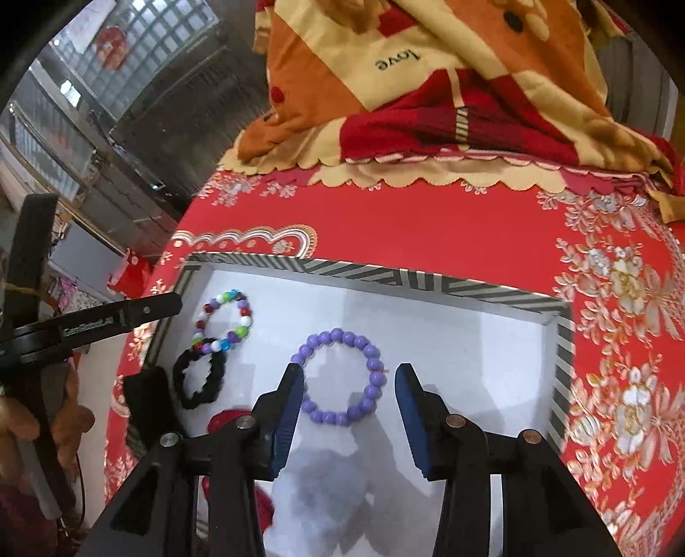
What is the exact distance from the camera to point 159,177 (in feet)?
2.74

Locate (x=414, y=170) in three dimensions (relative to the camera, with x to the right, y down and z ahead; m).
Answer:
(0.069, -0.134, 0.233)

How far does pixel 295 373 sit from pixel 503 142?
0.952 ft

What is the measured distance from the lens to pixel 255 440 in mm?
72

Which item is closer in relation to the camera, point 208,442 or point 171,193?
point 208,442

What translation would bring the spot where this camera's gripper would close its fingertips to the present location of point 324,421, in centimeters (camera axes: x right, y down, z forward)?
(-1.5, 4.0, 3.2)

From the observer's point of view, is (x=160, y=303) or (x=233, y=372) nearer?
(x=160, y=303)

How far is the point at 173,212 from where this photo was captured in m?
0.95

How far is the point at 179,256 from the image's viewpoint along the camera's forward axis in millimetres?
319

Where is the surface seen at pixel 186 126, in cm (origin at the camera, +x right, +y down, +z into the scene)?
(-50.1, -55.9, 57.5)

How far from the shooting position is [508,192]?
19.4 centimetres

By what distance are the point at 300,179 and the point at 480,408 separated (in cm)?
29.3

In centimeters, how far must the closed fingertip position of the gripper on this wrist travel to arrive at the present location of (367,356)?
4.4

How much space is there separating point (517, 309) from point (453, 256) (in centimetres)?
6.8

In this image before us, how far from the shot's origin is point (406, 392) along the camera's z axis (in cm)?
10.2

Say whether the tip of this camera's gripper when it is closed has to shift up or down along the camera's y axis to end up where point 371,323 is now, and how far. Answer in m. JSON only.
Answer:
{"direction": "up", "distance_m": 0.023}

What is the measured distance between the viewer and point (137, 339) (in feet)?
0.90

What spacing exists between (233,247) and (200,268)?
0.05m

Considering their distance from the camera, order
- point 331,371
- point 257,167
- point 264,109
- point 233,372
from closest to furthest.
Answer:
1. point 331,371
2. point 233,372
3. point 257,167
4. point 264,109

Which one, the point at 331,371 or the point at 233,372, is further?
the point at 233,372

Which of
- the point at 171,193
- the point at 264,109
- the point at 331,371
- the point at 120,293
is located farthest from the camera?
the point at 120,293

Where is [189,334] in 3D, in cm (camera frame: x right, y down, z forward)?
(-16.5, 3.2, 24.3)

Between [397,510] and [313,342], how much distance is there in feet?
0.43

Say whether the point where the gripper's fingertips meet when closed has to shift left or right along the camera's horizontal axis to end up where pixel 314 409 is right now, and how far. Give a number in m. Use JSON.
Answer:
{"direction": "left", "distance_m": 0.022}

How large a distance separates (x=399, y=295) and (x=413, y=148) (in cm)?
17.7

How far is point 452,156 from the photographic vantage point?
226 millimetres

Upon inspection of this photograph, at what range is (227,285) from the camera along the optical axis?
25.0 cm
